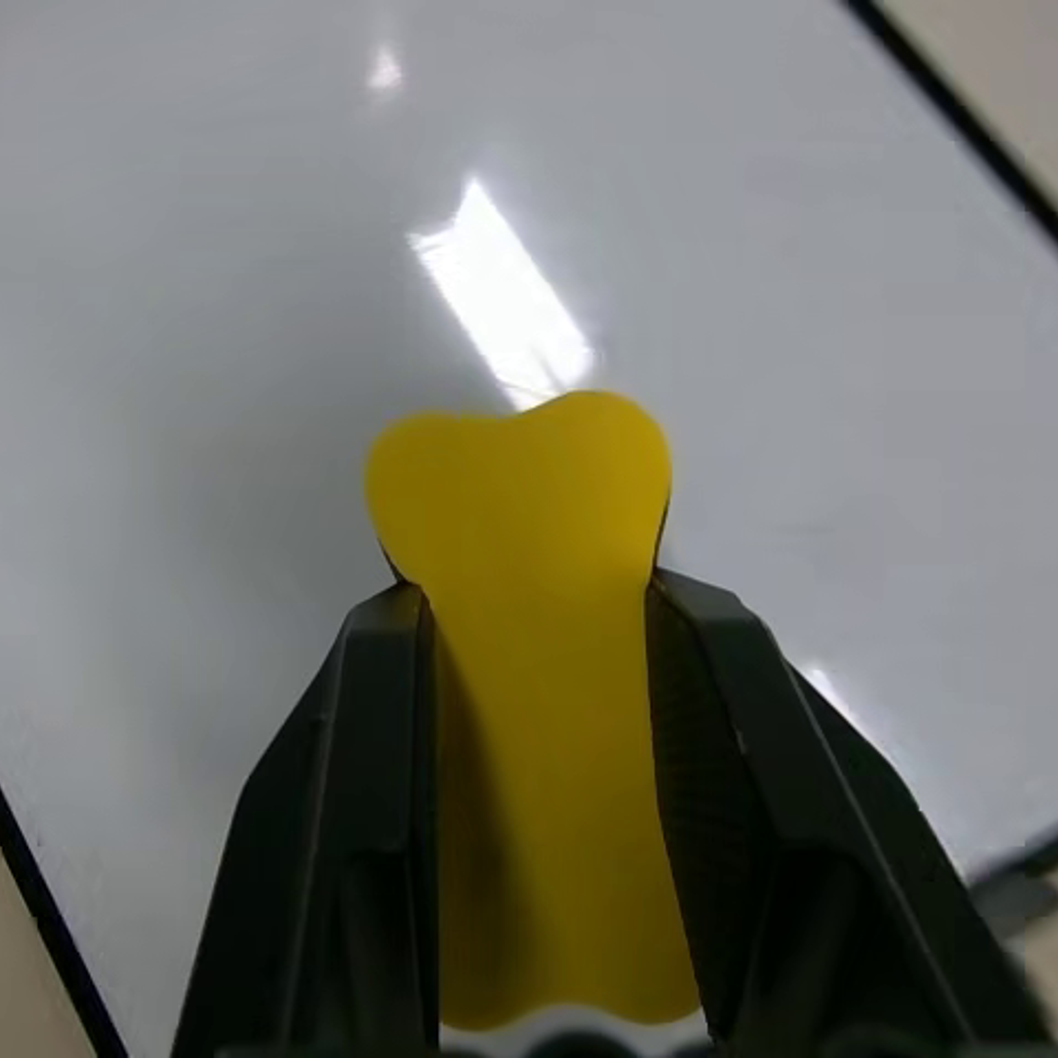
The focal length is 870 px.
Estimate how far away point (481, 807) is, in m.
0.09
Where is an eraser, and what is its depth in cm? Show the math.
Location: (514, 519)
Opposite edges: (514, 416), (544, 1008)
Size in pixels = sqrt((544 - 514)**2 + (1008 - 416)**2) = 593 px
Physical size ~ 6.3 cm
Depth = focal length * physical size / size in pixels = 870 * 6.3 / 593 = 9.2 cm
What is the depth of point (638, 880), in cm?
9.0
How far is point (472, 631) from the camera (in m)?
0.09
